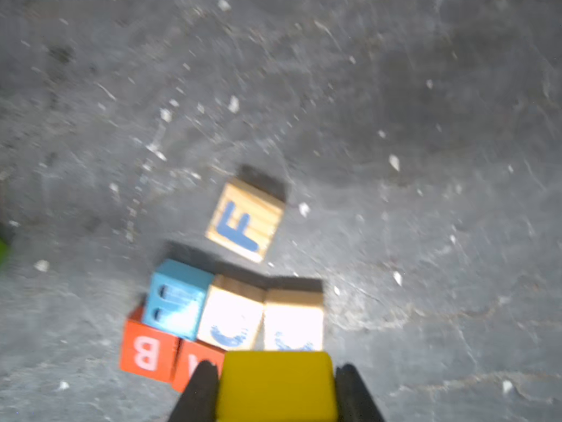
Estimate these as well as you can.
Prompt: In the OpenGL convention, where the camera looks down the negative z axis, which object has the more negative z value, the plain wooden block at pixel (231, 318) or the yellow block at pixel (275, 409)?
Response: the plain wooden block

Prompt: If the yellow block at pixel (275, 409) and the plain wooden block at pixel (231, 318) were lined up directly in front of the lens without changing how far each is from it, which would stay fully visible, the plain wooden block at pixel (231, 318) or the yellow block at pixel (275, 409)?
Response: the yellow block

